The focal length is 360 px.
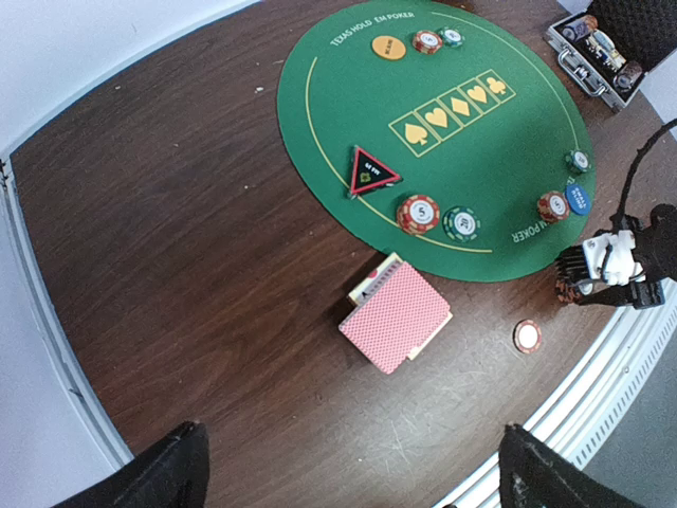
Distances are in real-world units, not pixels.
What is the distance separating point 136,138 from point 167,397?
0.313 metres

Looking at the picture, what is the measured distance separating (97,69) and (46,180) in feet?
0.597

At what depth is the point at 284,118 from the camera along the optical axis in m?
0.402

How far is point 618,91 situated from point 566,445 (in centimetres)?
61.1

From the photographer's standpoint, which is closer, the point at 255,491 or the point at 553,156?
the point at 255,491

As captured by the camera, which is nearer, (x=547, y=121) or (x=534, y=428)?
(x=534, y=428)

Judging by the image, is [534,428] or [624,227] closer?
[624,227]

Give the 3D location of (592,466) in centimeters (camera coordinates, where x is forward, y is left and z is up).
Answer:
(34.9, -33.2, -27.3)

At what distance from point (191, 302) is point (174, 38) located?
15.69 inches

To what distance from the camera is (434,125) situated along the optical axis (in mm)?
425

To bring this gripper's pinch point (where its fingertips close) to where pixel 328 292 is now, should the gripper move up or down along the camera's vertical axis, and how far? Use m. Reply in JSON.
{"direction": "up", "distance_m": 0.024}

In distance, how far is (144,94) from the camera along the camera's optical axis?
0.392m

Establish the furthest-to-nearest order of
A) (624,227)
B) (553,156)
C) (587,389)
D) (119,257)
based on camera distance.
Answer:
(553,156)
(587,389)
(119,257)
(624,227)

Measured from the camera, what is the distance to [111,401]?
309mm

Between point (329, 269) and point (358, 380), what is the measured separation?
11.8 cm

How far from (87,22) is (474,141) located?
0.548 m

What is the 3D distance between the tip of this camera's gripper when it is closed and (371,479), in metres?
0.290

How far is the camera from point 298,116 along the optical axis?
40.4cm

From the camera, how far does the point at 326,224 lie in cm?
38.0

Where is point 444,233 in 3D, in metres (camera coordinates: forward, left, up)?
(0.393, -0.111, 0.035)

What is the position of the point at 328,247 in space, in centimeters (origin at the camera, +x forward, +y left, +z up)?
(37.5, 2.0, 1.8)

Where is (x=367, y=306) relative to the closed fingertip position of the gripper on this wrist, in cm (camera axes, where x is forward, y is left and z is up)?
(24.2, -1.8, 1.3)

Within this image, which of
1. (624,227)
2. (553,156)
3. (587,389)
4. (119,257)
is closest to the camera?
(624,227)

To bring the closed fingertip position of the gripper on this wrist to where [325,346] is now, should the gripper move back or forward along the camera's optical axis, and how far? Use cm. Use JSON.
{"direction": "forward", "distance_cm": 25.9}

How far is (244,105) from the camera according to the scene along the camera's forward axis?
1.321ft

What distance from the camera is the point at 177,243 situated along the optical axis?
35.6cm

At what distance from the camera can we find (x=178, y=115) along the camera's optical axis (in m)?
0.389
